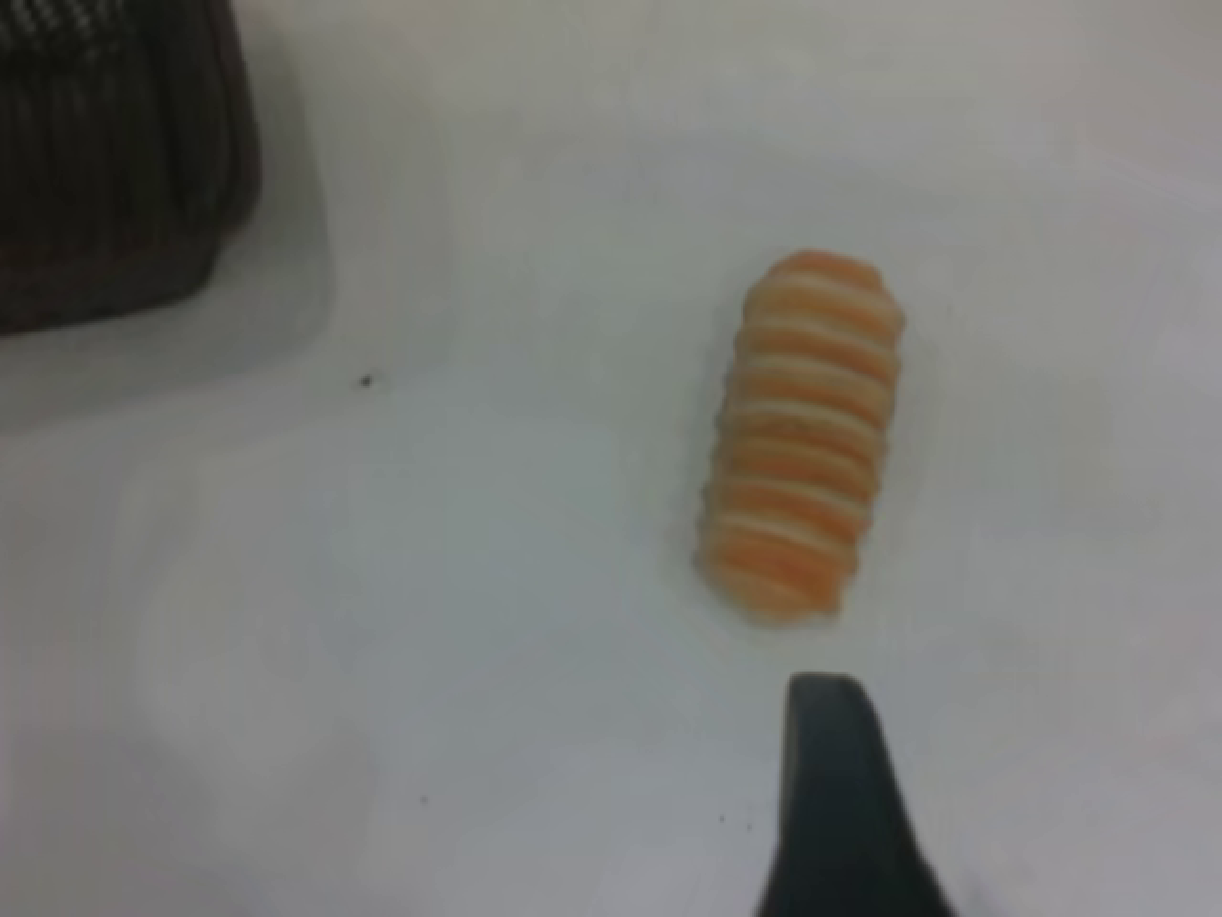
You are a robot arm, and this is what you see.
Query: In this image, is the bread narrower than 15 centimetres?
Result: Yes
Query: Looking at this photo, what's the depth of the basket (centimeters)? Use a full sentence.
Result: The z-distance from the camera to the basket is 47.5 centimetres.
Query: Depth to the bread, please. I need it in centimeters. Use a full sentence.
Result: The bread sits 41.4 centimetres from the camera.
